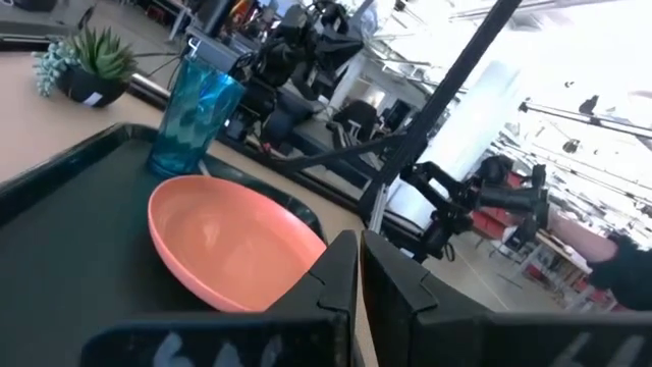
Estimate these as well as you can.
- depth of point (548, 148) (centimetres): 412.2
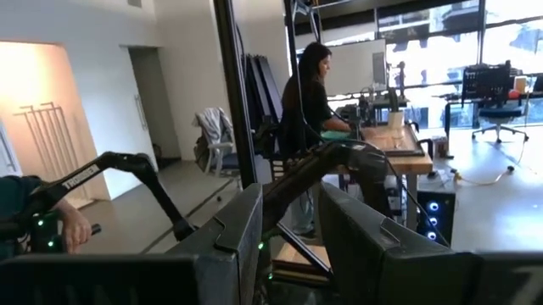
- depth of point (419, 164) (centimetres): 163.8
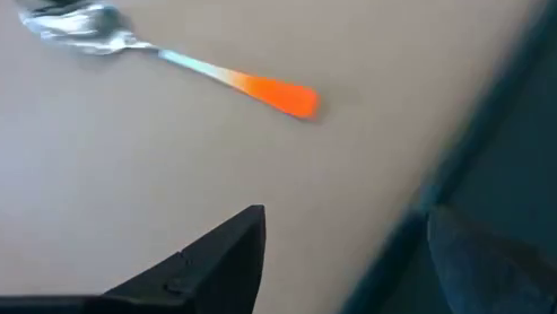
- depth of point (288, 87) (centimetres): 23.9
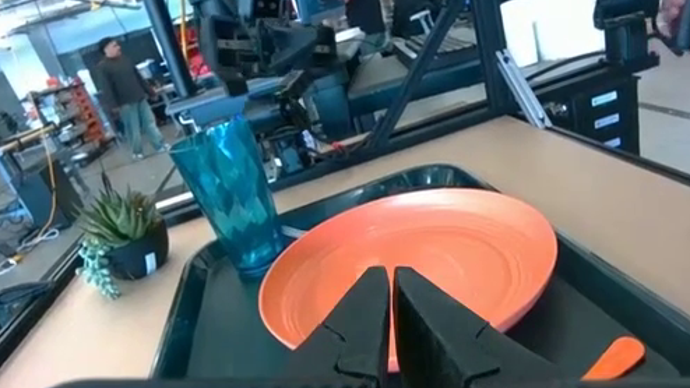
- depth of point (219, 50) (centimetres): 53.8
